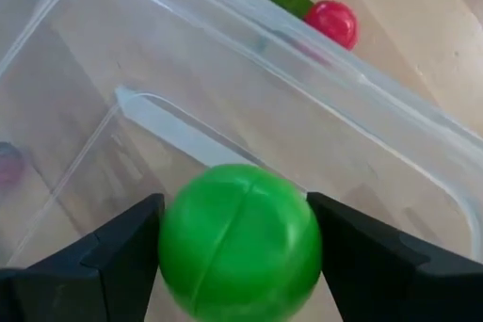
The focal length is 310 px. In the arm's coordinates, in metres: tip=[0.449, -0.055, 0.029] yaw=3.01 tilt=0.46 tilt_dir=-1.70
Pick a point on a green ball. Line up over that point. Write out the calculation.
Green ball: pixel (239, 242)
Going straight down, the gripper lands at: (237, 206)
Gap right in the picture ≈ -0.003 m
Gap up in the picture ≈ -0.007 m
Picture right, in the arm's axes = (cos(yaw), sin(yaw)) = (cos(3.01), sin(3.01)) = (-0.991, 0.131)
Picture up, in the arm's axes = (-sin(yaw), cos(yaw)) = (-0.131, -0.991)
Move = gap right · picture right + gap up · picture up = -0.003 · (-0.991, 0.131) + (-0.007) · (-0.131, -0.991) = (0.004, 0.007) m
Goal = tip + move = (0.449, -0.055) + (0.004, 0.007) = (0.453, -0.048) m
Distance to move = √(0.004² + 0.007²) = 0.008 m
Lined up already (within 0.02 m)? 0.008 < 0.02, so yes
